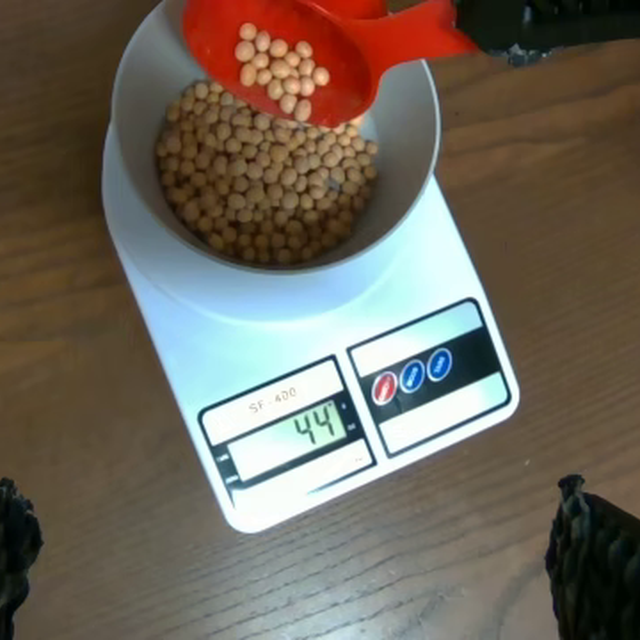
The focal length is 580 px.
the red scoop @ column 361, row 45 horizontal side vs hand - right
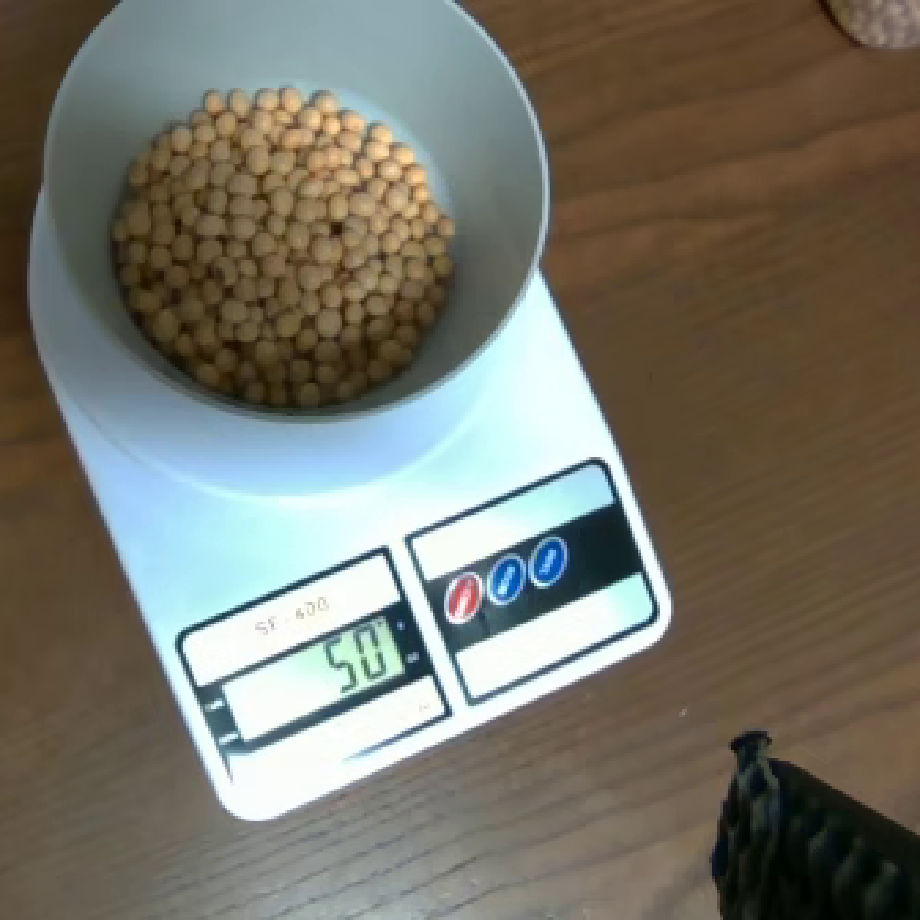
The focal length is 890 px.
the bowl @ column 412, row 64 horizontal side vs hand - right
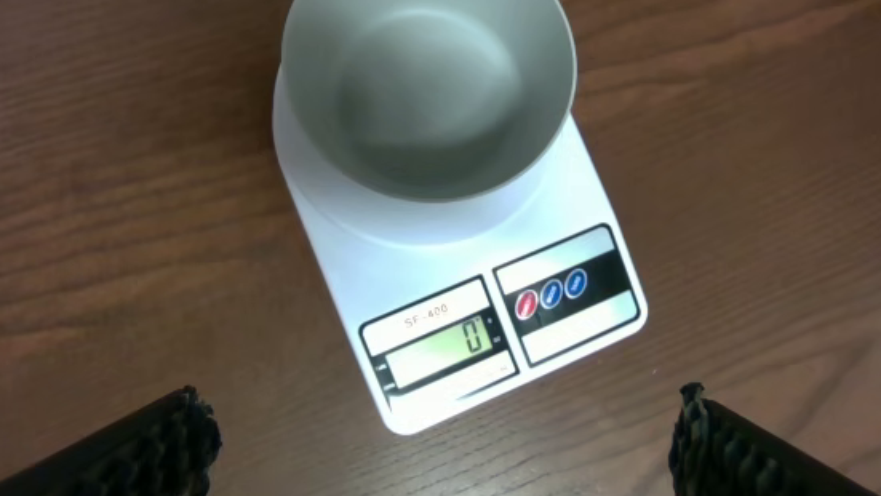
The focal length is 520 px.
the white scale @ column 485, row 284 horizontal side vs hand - right
